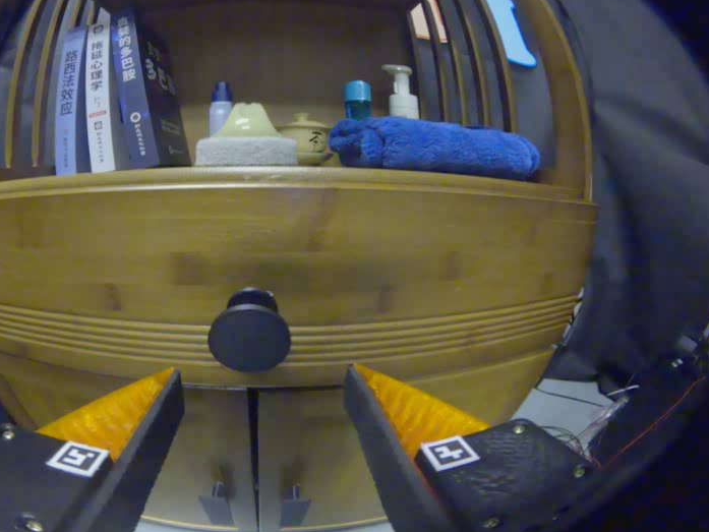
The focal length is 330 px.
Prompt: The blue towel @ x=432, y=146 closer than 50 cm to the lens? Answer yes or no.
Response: yes

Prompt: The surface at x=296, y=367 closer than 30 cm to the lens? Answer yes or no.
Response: yes

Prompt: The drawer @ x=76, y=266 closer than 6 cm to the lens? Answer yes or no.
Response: no

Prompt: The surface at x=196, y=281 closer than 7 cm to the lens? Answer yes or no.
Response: no

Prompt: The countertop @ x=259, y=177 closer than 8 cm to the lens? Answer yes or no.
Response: no

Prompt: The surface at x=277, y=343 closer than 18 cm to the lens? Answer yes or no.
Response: yes

